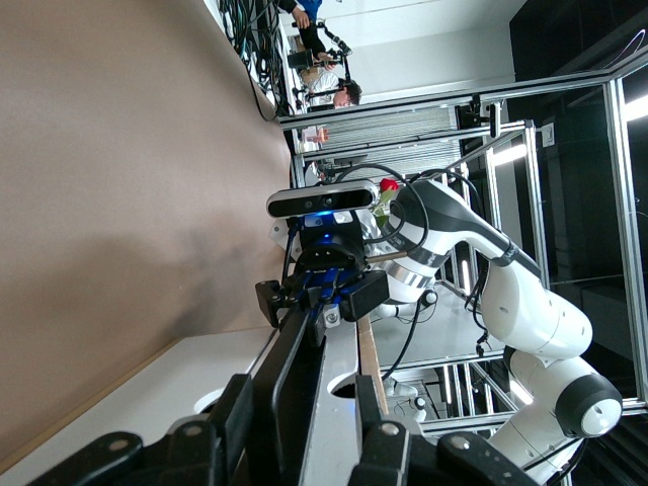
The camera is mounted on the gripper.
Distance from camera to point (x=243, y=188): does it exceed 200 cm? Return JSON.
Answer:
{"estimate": false}
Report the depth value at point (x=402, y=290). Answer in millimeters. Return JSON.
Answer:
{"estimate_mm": 559}
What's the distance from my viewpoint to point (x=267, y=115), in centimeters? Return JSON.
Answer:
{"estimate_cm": 117.8}
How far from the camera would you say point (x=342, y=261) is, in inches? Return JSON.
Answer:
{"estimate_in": 15.4}
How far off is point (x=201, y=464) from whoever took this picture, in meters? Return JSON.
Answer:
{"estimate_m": 0.095}
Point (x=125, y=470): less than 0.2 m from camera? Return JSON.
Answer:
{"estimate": true}
